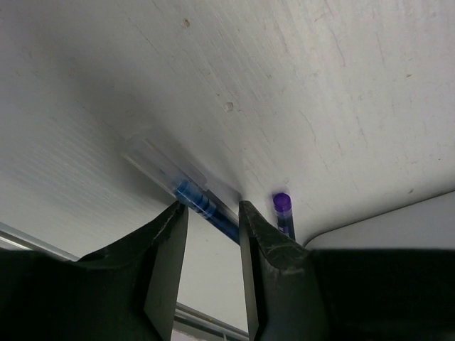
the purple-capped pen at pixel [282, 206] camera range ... 6 in.
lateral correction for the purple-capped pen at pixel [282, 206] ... Right.
